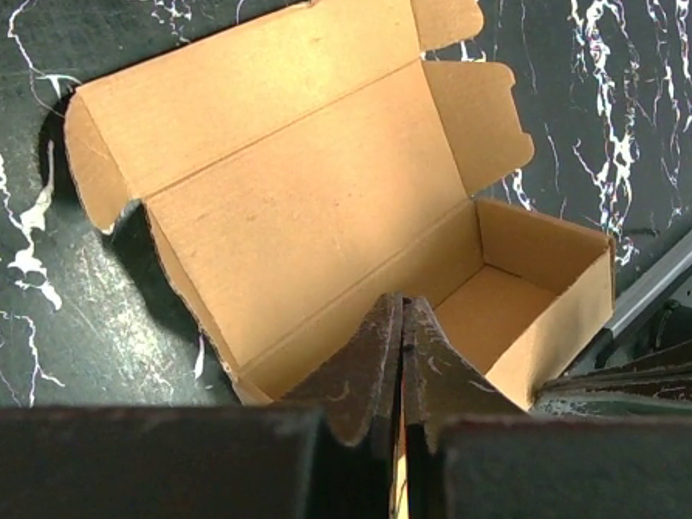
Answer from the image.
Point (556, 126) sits 414 mm from the camera.
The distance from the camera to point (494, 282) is 357 mm.
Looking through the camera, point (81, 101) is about 241 mm away.
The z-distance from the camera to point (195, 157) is 271 mm.
